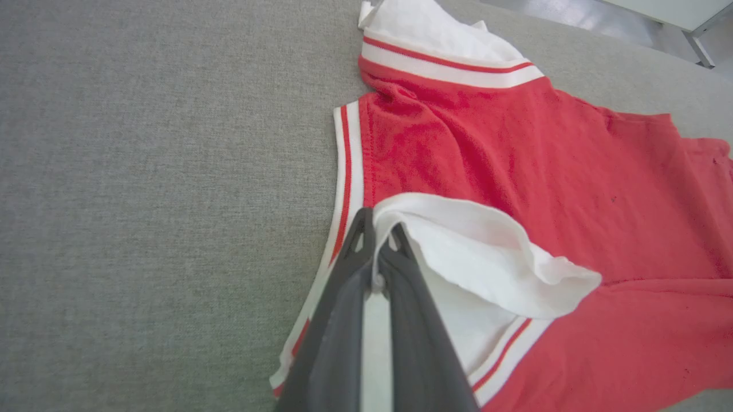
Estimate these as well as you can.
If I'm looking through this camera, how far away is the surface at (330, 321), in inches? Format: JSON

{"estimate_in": 2.4}

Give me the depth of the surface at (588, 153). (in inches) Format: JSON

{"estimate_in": 8.6}

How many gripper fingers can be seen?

Two

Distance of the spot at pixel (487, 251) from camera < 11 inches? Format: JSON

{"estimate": true}

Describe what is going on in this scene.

A crumpled red garment with white parts and red-and-white striped trim is spread on a grey, woven-looking surface. Two dark gripper fingers reach in from the bottom, with their tips at a white part of the cloth.

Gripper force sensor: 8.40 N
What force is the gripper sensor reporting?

The gripper force sensor reports 8.40 N.

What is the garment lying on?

A grey, woven-looking surface

